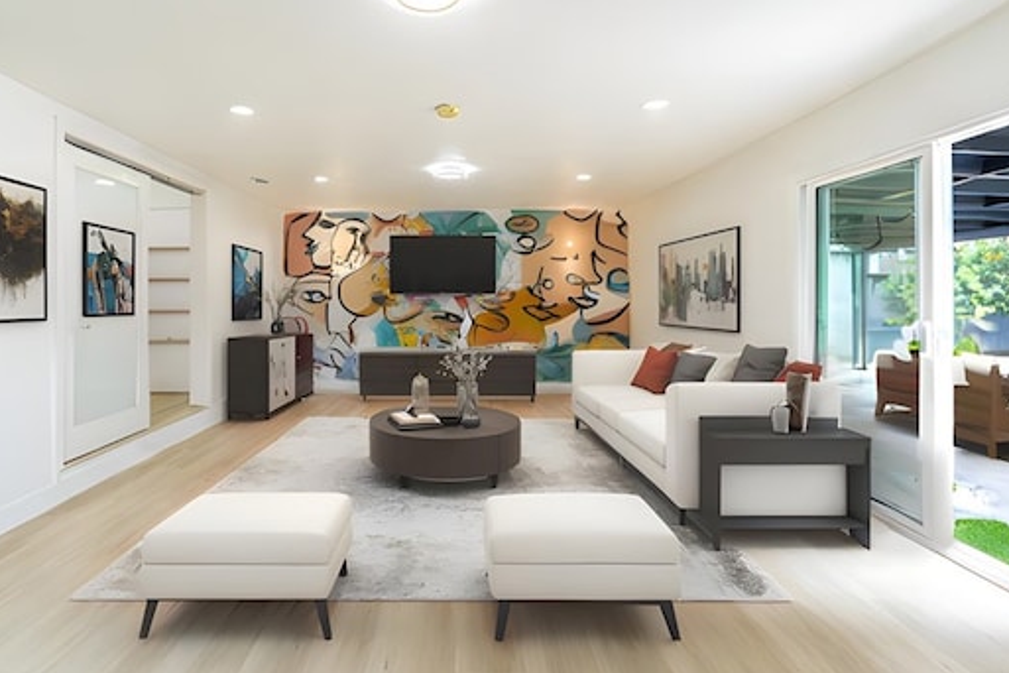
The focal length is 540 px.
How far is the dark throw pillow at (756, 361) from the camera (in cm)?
373.0
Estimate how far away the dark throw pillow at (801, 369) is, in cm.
338.3
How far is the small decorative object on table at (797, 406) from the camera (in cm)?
287.7
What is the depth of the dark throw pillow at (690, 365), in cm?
436.7
